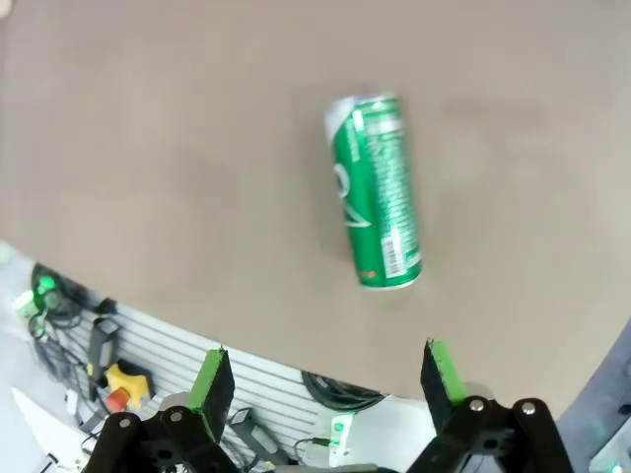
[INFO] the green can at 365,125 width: 4.8 cm
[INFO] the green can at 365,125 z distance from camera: 21.5 cm
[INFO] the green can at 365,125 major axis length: 12.8 cm
